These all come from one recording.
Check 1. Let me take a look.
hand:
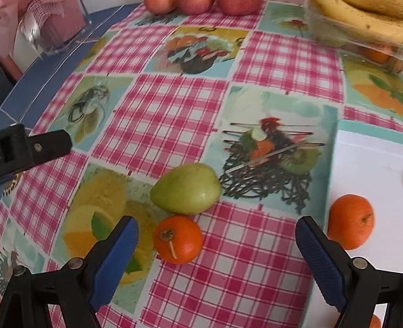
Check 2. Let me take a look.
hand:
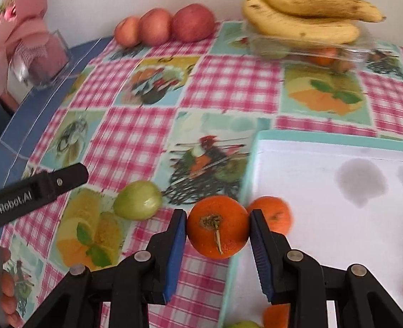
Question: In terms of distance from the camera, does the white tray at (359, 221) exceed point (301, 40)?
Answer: no

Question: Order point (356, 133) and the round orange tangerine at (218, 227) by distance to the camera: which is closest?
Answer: round orange tangerine at (218, 227)

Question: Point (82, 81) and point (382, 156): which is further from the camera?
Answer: point (82, 81)

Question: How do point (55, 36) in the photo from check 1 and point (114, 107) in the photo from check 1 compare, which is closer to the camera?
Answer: point (114, 107) in the photo from check 1

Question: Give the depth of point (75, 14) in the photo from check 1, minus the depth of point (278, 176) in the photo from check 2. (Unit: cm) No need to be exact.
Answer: 15

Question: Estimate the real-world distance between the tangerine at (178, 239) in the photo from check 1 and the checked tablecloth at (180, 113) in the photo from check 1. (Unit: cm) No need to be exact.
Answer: 13

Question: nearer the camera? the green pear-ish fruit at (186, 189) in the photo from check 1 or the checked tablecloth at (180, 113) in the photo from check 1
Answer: green pear-ish fruit

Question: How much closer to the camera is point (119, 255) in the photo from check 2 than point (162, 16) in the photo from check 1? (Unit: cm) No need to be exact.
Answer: 14

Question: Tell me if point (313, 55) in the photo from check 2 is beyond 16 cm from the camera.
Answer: yes

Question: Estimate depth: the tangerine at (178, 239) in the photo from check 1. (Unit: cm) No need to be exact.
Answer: 14

